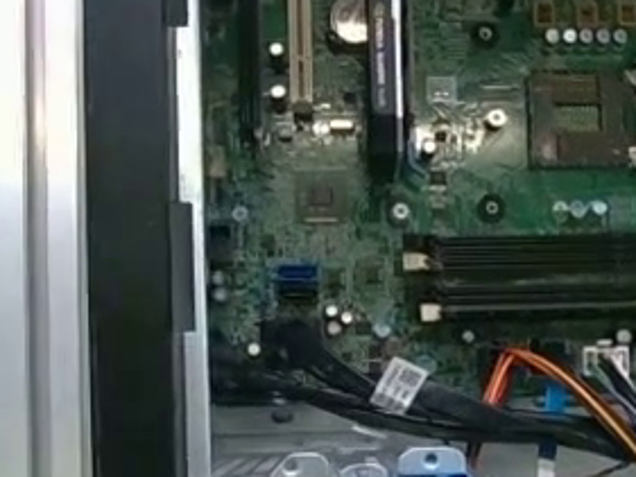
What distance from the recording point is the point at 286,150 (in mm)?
385

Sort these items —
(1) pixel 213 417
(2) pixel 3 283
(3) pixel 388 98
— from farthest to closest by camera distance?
(2) pixel 3 283 → (1) pixel 213 417 → (3) pixel 388 98

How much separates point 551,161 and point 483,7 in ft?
0.238

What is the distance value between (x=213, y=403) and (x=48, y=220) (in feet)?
0.359

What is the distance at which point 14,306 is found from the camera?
0.395 m

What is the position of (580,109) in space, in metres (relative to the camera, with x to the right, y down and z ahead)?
(0.113, -0.055, 0.386)

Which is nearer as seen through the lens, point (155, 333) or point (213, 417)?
point (155, 333)

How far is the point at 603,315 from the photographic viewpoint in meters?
0.361

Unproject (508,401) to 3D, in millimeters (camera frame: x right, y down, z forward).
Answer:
(73, 62, 335)

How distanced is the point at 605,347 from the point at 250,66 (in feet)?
0.609

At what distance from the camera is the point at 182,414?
0.218m

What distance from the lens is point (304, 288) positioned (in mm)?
369

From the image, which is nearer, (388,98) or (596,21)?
(388,98)

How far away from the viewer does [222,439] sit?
37.2 centimetres

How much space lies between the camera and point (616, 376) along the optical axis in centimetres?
33.1

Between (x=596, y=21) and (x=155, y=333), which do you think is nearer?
(x=155, y=333)

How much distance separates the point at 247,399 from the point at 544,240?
5.44 inches

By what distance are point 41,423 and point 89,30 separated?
0.212 metres

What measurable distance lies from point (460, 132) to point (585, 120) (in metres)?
0.054

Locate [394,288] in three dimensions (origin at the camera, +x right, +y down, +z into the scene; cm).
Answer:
(3.2, 2.1, 37.3)

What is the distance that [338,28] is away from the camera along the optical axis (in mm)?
388

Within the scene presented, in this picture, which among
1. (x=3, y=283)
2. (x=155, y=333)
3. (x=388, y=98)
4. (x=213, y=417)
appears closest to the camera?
(x=155, y=333)

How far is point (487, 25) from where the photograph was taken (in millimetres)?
393
